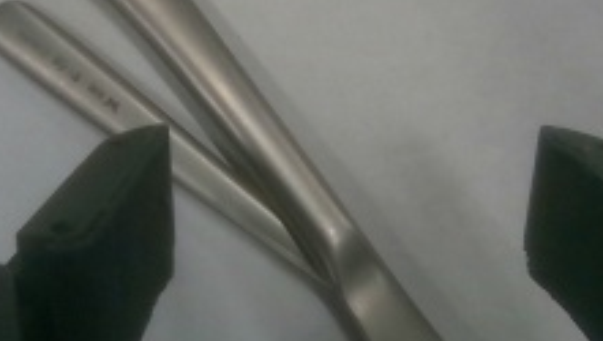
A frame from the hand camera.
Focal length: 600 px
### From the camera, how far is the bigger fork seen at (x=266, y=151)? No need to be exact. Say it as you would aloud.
One hundred twenty-six millimetres.

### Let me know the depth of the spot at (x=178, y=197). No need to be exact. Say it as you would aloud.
One hundred thirty-two millimetres.

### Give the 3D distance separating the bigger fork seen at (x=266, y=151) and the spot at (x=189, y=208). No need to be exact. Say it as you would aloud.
Twenty-two millimetres.

